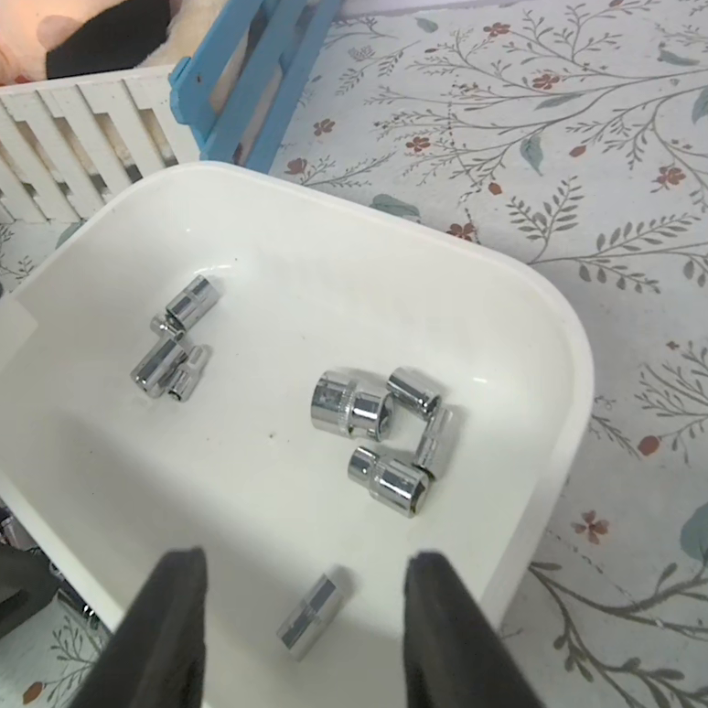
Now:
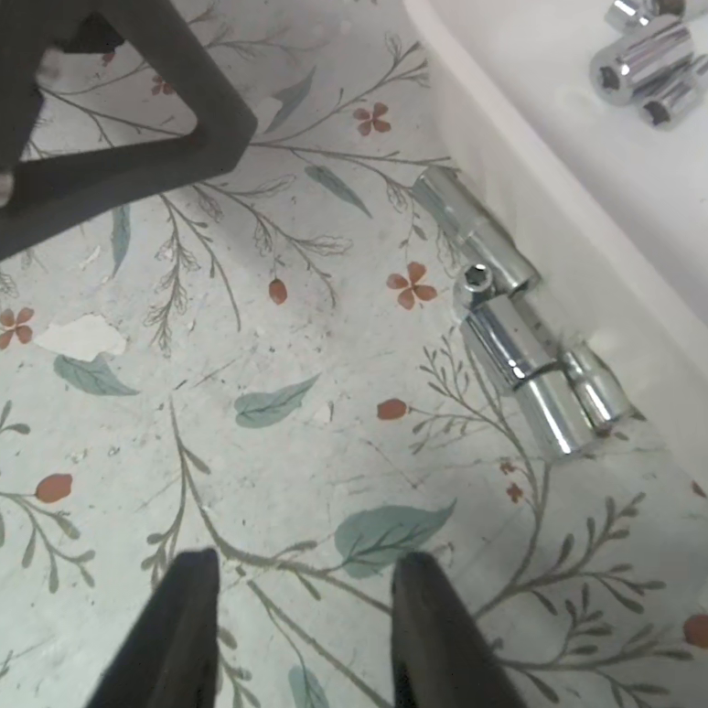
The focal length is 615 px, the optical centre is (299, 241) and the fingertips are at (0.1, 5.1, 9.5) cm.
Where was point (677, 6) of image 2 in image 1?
[179, 322]
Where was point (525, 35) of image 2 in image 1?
[85, 381]
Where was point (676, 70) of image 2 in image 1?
[177, 365]
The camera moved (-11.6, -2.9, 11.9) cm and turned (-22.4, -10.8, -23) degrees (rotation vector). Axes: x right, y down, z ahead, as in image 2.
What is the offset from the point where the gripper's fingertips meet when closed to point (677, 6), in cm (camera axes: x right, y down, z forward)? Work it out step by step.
Same point in image 1: (179, 322)
Lens distortion: small
Without the rotation = (179, 322) rotated by (22.4, 10.8, 23) degrees = (319, 52)
Shift in x = 319 - 677 = -358 px
Pixels from centre = 319 - 299 = 20 px
Depth = (focal length * move right - pixels from centre * move ahead) / shift = (615 * (-11.6) - 20 * 11.9) / (-358) = (-7134 - 238) / (-358) = -7372 / (-358) = 20.6 cm
Right of the camera ~ 12.7 cm
Down from the camera ~ -7.3 cm
Offset = (right, down, depth) - fingertips = (12.7, -7.3, 20.6) - (0.1, 5.1, 9.5) = (12.6, -12.4, 11.1) cm
Would closing now pinch that exact spot? no
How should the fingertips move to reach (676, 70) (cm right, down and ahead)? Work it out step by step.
Same point in image 1: (177, 365)
Lens distortion: small
Without the rotation = (177, 365) rotated by (22.4, 10.8, 23) degrees = (302, 93)
Shift in x = 302 - 676 = -374 px
Pixels from centre = 302 - 299 = 3 px
Depth = (focal length * move right - pixels from centre * move ahead) / shift = (615 * (-11.6) - 3 * 11.9) / (-374) = (-7134 - 35.7) / (-374) = -7169.7 / (-374) = 19.2 cm
Right of the camera ~ 11.8 cm
Down from the camera ~ -5.0 cm
Offset = (right, down, depth) - fingertips = (11.8, -5.0, 19.2) - (0.1, 5.1, 9.5) = (11.7, -10.1, 9.7) cm
Would closing now pinch that exact spot? no
